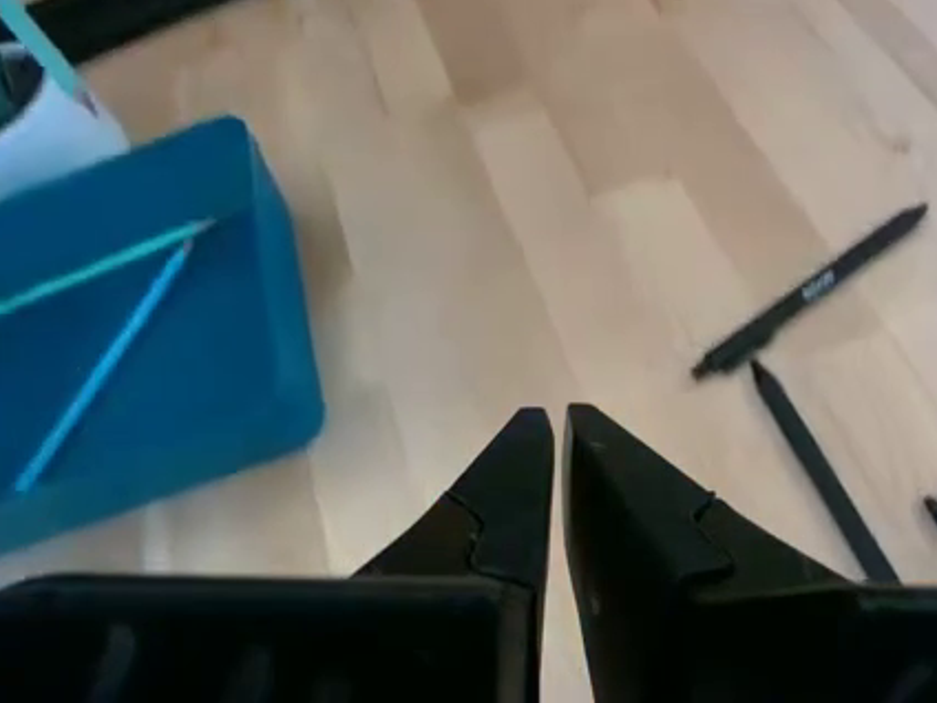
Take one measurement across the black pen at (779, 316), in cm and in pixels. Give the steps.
Physical span: about 14.4 cm
Endpoints: (696, 379), (926, 206)
Span in pixels = sqrt((926 - 696)^2 + (379 - 206)^2) = 288 px
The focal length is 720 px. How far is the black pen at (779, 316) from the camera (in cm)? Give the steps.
Distance = focal length * physical span / span in pixels = 720 * 14.4 / 288 = 36.0 cm
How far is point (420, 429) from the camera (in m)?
0.358
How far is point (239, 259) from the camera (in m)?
0.432
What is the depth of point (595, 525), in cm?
8.2
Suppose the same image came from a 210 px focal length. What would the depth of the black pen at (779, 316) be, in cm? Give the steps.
Distance = focal length * physical span / span in pixels = 210 * 14.4 / 288 = 10.5 cm
